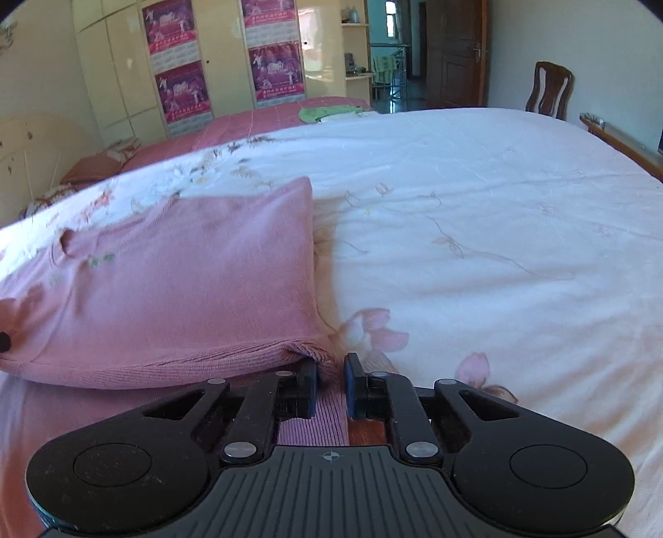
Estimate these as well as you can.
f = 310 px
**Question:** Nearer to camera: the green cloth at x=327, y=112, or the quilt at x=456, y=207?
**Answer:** quilt

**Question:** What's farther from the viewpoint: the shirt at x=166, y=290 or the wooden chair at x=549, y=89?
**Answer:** wooden chair

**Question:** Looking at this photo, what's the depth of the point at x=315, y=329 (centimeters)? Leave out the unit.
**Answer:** 15.7

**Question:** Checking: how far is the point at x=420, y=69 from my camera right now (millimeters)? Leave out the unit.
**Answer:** 3535

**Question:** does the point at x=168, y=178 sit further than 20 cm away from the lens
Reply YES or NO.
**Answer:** YES

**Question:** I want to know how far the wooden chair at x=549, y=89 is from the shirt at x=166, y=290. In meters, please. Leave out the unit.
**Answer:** 2.500

